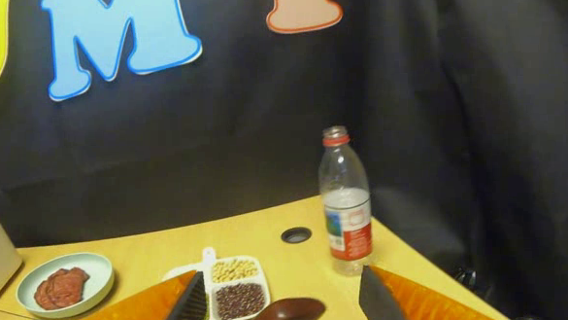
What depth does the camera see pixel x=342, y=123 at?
63.0 centimetres
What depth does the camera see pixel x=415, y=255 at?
41.8 centimetres
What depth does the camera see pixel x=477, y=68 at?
47.6 centimetres
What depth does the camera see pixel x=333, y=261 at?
41.8 centimetres
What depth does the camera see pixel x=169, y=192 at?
61.0 centimetres
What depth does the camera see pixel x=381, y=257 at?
43.4 centimetres
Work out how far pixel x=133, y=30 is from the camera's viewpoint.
50.9 centimetres
